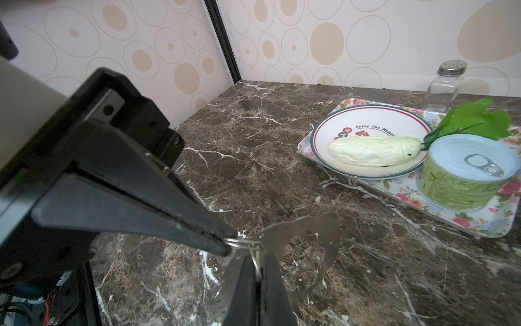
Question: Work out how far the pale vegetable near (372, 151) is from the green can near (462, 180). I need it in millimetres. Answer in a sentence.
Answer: The Euclidean distance from the pale vegetable near (372, 151) to the green can near (462, 180) measures 101 millimetres.

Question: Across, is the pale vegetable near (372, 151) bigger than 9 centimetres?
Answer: no

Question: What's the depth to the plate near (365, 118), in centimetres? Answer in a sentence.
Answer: Measured from the camera, the plate near (365, 118) is 39.1 centimetres away.

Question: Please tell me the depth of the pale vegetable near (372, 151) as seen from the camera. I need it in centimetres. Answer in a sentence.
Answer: From the lens, the pale vegetable near (372, 151) is about 28.6 centimetres away.

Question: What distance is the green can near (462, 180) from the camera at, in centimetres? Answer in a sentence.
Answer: The z-distance from the camera to the green can near (462, 180) is 21.0 centimetres.

